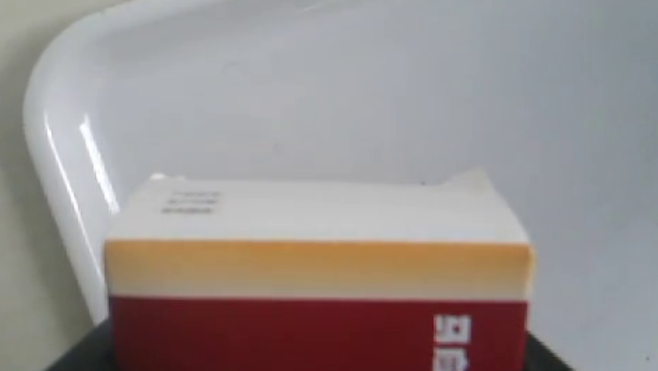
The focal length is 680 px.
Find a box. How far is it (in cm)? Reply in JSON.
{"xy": [321, 336], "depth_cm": 9.1}
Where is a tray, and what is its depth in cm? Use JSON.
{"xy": [554, 32], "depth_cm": 22.5}
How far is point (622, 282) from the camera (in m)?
0.24
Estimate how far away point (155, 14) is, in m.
0.20
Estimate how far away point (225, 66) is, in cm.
20.9
